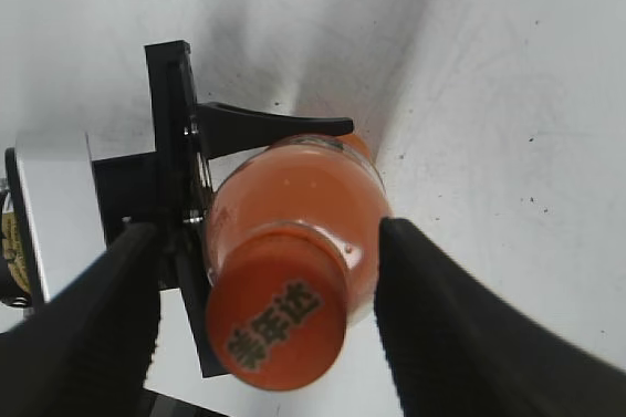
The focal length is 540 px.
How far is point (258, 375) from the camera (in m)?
0.11
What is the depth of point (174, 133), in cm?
24.2
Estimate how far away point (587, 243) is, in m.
0.32
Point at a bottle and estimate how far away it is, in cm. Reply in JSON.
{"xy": [295, 217], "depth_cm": 14.2}
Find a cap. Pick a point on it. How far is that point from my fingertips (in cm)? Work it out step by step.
Where the fingertips would meet: pixel (269, 264), depth ≈ 12.1 cm
Cap: pixel (278, 311), depth ≈ 10.9 cm
Forward = object depth - fingertip depth = 10.9 - 12.1 = -1.2 cm
Right of the fingertips ≈ 0.2 cm
Down from the fingertips ≈ 0.7 cm
Straight-line distance = sqrt(forward^2 + right^2 + down^2) = sqrt((-1.2)^2 + 0.2^2 + 0.7^2) = 1.4 cm
